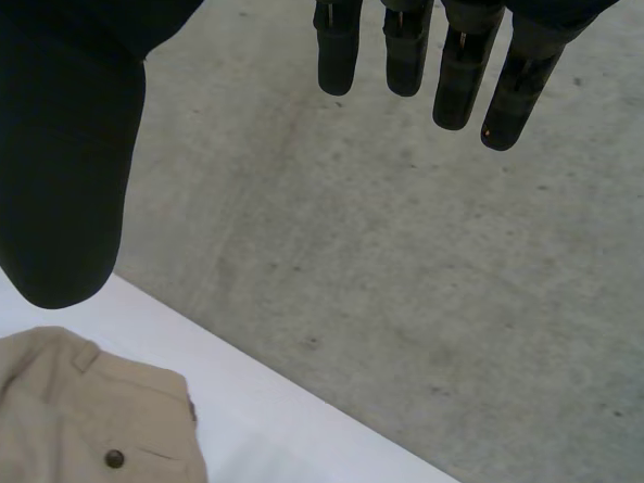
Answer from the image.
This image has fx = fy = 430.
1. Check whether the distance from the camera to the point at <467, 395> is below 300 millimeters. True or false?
False
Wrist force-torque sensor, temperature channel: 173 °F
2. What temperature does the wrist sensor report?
173 °F
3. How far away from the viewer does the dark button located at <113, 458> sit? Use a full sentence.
Seen from the camera, the dark button located at <113, 458> lies at a depth of 359 millimeters.
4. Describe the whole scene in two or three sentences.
Black robotic fingers reach in from the top of the view, with a large dark rounded shape at the upper left. Below them is a mottled grey floor that looks like concrete. A white surface cuts across the lower left, with a tan piece of clothing lying on it.
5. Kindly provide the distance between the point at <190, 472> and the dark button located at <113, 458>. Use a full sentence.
Measured point to point, the point at <190, 472> and the dark button located at <113, 458> are 67 millimeters apart.
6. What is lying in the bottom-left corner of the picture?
A tan garment
